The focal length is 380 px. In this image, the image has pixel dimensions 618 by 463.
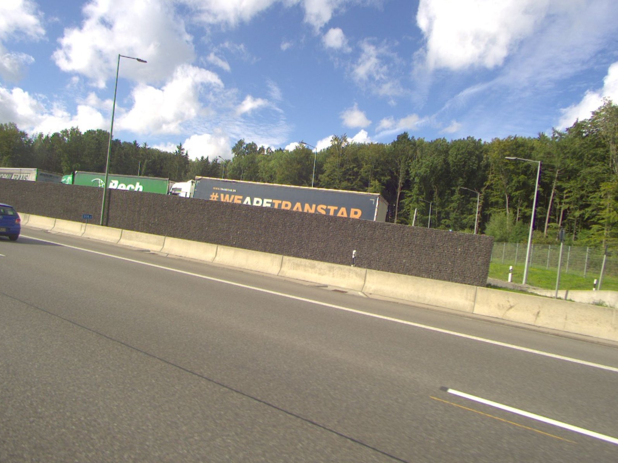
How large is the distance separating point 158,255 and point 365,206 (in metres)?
11.7

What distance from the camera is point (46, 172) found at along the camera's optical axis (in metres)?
41.1

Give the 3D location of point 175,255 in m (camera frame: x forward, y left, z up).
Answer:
(17.60, 6.21, -1.08)

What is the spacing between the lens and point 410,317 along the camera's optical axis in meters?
9.40

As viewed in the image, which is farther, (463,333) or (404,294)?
(404,294)

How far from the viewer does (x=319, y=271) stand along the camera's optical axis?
14.0 meters

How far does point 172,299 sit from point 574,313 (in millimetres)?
10058

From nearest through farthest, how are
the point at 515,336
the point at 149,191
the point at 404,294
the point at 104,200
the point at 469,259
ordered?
the point at 515,336, the point at 404,294, the point at 469,259, the point at 104,200, the point at 149,191

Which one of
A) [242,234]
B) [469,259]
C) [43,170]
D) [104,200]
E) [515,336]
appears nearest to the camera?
[515,336]

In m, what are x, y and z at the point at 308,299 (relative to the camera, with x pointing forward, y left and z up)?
(10.09, 0.03, -1.74)

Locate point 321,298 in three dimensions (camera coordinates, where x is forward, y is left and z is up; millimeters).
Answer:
(10434, -355, -1788)

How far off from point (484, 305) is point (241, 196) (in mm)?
18330

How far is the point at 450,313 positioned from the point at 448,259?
310 inches

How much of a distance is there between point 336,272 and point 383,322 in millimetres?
5485

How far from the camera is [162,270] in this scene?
485 inches

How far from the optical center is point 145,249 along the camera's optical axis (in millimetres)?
18599

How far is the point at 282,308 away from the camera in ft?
27.0

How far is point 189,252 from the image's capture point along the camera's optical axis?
1745 centimetres

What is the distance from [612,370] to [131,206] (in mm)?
26662

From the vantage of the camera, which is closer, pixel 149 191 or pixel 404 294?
pixel 404 294

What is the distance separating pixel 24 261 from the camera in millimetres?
10168

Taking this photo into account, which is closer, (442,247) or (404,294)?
(404,294)

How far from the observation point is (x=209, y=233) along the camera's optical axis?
23.2m
